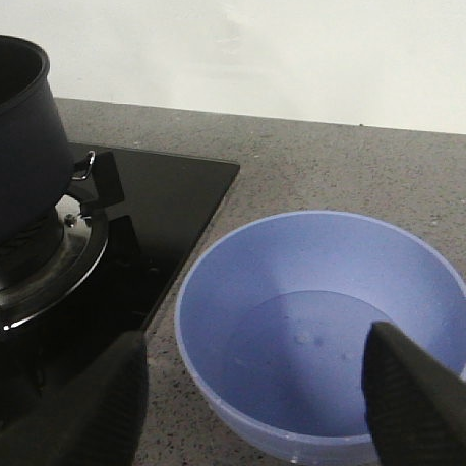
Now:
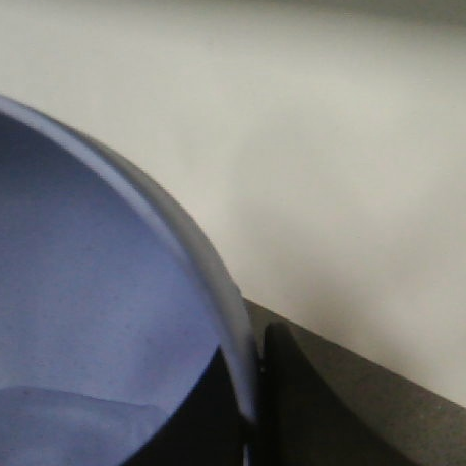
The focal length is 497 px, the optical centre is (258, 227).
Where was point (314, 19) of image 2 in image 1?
out of view
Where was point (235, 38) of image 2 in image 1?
out of view
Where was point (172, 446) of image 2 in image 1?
on the gripper
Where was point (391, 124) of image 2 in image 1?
out of view
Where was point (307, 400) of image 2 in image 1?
on the gripper
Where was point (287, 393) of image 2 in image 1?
on the gripper
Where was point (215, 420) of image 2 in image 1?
on the gripper
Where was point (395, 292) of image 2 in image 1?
[146, 48]
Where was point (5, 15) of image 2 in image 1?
out of view
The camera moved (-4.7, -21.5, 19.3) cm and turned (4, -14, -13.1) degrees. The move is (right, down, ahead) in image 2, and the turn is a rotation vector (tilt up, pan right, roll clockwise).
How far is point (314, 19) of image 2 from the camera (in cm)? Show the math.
Same point in image 1: out of view, so can't triangulate
Depth ≈ 30.7 cm
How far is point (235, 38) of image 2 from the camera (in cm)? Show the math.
Same point in image 1: out of view, so can't triangulate
Depth ≈ 34.6 cm
